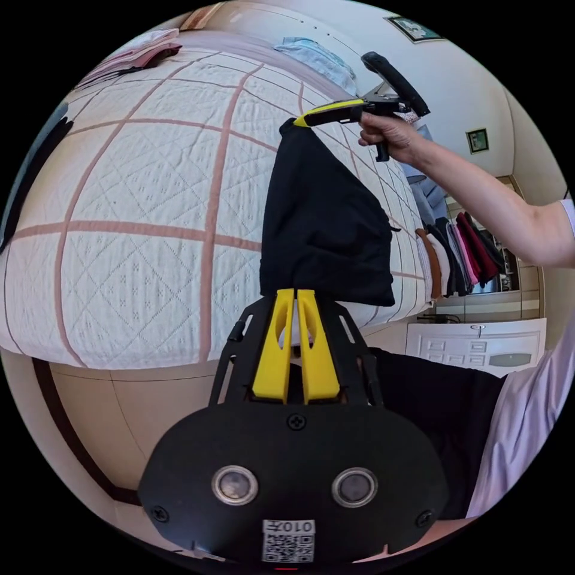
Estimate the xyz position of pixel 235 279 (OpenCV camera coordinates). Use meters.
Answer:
(-0.066, -0.016, 0.196)

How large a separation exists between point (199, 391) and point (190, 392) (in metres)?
0.040

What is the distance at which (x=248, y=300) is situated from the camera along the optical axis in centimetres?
20.6

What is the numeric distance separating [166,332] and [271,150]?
1.079 feet

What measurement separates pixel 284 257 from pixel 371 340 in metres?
1.594

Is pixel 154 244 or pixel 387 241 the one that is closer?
pixel 154 244

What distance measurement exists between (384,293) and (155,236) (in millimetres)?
430

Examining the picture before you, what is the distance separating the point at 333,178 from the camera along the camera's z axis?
293 mm

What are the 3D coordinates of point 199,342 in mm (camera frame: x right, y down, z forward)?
(-108, 58, 179)

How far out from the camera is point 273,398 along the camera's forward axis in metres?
0.061

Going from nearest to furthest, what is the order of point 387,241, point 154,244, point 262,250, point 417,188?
point 154,244 → point 262,250 → point 387,241 → point 417,188

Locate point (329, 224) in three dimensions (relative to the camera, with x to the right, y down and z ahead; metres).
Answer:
(0.069, -0.119, 0.275)

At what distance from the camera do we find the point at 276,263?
215 mm

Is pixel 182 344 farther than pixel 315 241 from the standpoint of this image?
No

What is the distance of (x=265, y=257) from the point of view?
208 millimetres

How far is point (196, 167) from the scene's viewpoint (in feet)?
0.542

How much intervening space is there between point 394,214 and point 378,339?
1396 millimetres

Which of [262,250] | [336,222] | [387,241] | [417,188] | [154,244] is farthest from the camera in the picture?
[417,188]

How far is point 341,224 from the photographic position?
294mm

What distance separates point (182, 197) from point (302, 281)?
0.625 feet

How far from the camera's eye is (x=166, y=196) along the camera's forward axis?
0.479 feet

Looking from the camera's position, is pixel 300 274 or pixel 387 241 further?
pixel 387 241

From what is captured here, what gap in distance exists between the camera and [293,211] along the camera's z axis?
23.9cm
